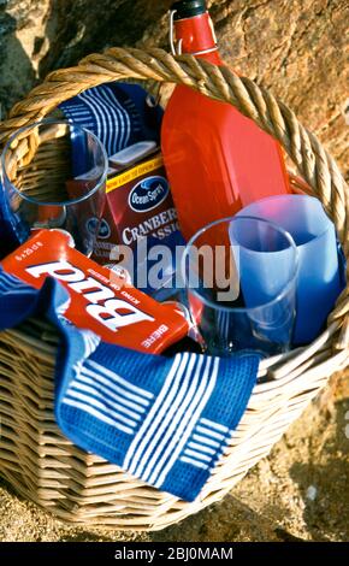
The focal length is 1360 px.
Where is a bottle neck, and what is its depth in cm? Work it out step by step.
Position in the image: (197, 37)
Endpoints: (182, 19), (219, 64)
Apparent size = sqrt((219 - 182)^2 + (64 - 19)^2) = 58 px
Actual size ≈ 4.4 cm
Depth = focal length * actual size / apparent size = 1360 * 4.4 / 58 = 103.2 cm
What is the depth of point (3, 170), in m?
1.043
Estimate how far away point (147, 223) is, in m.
1.108
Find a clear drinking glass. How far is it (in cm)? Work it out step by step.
Position in the image: (242, 286)
Endpoints: (232, 218), (250, 348)
Apparent size = sqrt((250 - 232)^2 + (348 - 218)^2) = 131 px
Actual size ≈ 9.6 cm
Depth = focal length * actual size / apparent size = 1360 * 9.6 / 131 = 99.7 cm
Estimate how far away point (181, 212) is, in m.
1.114
